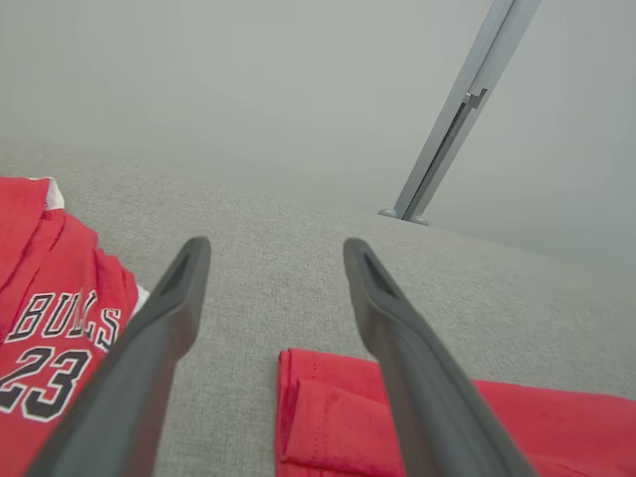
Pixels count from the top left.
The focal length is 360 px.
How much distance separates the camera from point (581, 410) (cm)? 21.6 centimeters.
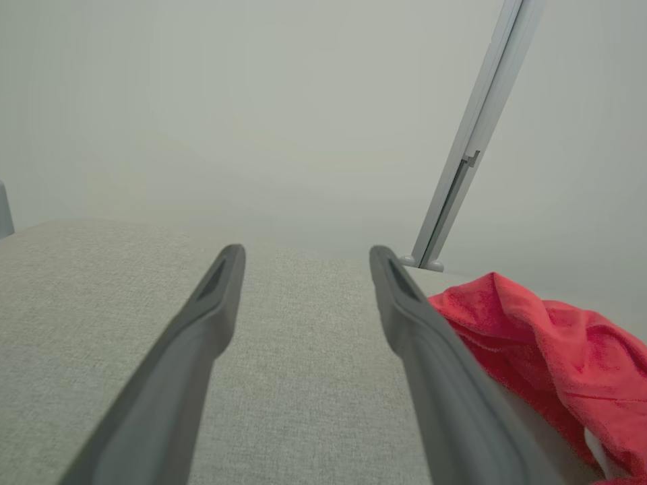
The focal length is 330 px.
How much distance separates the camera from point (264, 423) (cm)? 21.6 centimeters.
